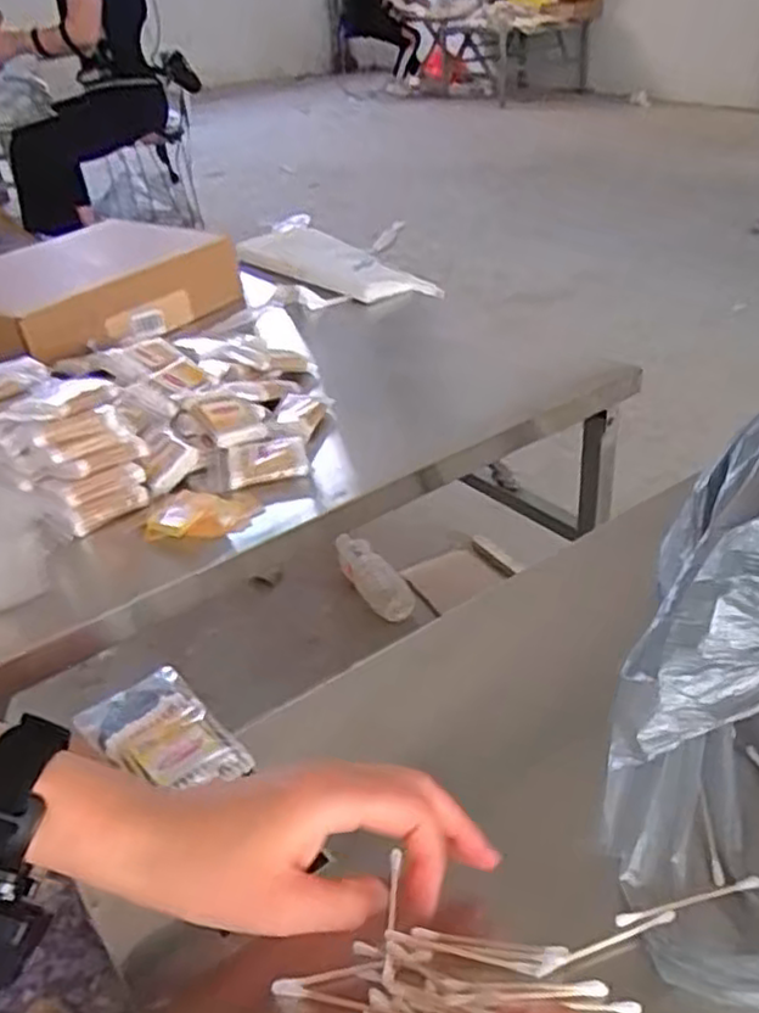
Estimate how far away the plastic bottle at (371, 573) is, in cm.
134.3
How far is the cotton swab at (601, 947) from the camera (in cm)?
35.8
